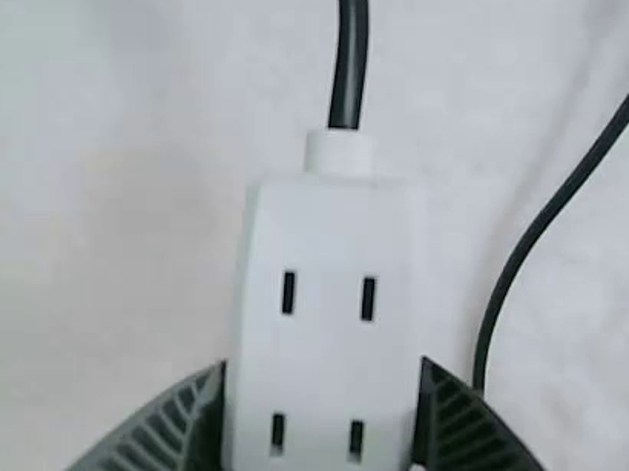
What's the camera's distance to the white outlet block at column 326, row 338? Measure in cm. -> 10.9
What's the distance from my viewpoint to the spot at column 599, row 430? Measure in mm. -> 186
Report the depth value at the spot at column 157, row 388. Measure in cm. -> 20.2
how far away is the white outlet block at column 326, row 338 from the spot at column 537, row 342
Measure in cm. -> 9.8
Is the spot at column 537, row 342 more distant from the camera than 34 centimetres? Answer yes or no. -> No.
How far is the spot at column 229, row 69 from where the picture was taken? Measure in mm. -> 195
